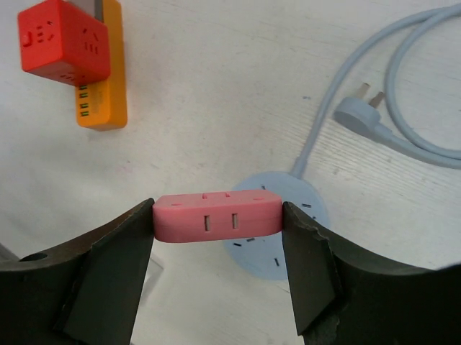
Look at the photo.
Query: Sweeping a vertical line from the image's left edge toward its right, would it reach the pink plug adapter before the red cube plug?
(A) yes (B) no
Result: (B) no
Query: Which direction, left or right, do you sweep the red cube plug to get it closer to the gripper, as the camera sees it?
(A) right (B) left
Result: (A) right
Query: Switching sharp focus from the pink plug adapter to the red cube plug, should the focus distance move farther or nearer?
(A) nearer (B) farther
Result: (B) farther
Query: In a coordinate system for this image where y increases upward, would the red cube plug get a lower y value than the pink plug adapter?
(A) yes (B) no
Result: (B) no
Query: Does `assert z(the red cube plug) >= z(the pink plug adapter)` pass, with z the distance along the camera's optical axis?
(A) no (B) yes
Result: (B) yes
